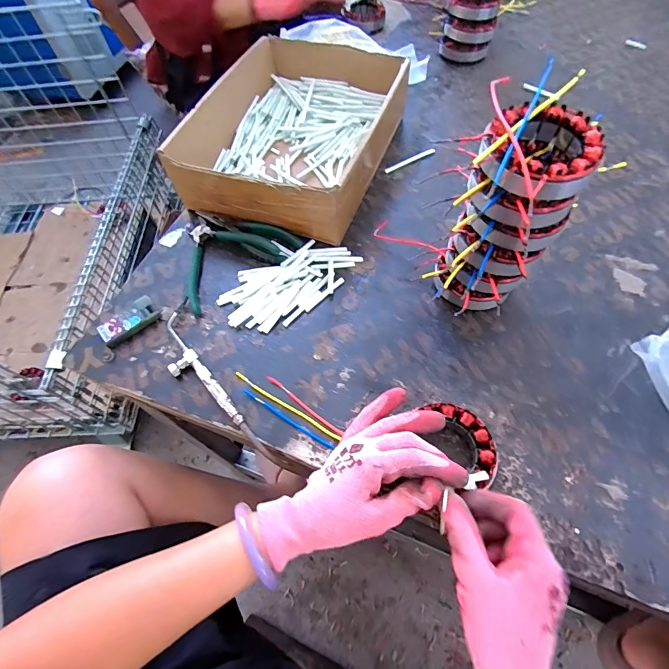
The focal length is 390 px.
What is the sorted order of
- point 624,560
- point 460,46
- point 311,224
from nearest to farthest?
1. point 624,560
2. point 311,224
3. point 460,46

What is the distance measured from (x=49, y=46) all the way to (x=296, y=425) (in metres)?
1.261

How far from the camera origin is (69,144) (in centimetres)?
124.3

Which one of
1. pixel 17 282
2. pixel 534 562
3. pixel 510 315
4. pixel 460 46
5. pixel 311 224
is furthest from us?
pixel 17 282

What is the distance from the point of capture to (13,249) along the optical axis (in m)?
1.159

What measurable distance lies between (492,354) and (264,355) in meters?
0.248

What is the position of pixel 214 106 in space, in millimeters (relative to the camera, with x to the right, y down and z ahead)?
(-167, -318, 545)

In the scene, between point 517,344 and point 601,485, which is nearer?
point 601,485

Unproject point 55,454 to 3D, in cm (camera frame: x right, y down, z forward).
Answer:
(-29.5, 12.7, 41.4)

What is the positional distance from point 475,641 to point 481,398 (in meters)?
0.203

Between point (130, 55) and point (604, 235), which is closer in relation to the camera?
point (604, 235)

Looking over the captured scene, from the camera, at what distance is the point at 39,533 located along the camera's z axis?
1.176ft

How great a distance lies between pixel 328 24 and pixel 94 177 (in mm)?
926

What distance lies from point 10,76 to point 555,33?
1.194 metres

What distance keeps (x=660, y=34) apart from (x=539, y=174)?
77.3cm

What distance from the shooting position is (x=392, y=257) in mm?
495

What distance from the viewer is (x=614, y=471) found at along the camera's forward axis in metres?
0.354

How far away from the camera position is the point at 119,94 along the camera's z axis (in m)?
1.026

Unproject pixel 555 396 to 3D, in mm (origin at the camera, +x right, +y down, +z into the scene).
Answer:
(222, 62, 394)

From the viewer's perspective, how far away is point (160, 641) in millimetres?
280

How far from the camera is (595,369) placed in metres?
0.407

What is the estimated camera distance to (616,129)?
0.596 metres

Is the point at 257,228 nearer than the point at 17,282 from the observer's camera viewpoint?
Yes
